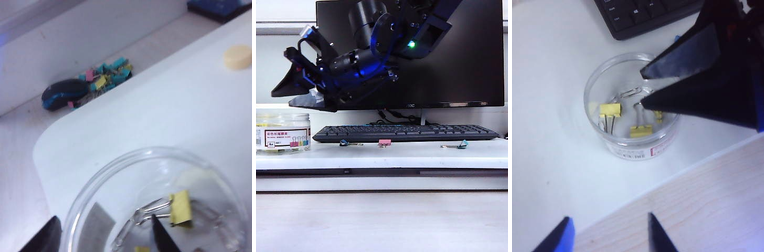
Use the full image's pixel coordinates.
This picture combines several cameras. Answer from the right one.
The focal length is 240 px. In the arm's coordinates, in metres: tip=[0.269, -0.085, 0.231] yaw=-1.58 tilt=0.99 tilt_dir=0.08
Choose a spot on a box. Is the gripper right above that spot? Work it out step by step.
Box: at (591, 90)
Where the gripper would land: (646, 241)
Offset right in the picture ≈ -0.048 m
Offset up in the picture ≈ 0.135 m
Picture right, in the arm's axes = (cos(yaw), sin(yaw)) = (cos(-1.58), sin(-1.58)) = (-0.009, -1.000)
Picture up, in the arm's axes = (-sin(yaw), cos(yaw)) = (1.000, -0.009)
Move = offset right × picture right + offset up × picture up = -0.048 × (-0.009, -1.000) + 0.135 × (1.000, -0.009) = (0.135, 0.047) m
Target = tip + move = (0.269, -0.085) + (0.135, 0.047) = (0.404, -0.038) m
Distance to move = √(0.135² + 0.047²) = 0.143 m
Lined up (within 0.02 m)? 0.143 ≥ 0.02, so no
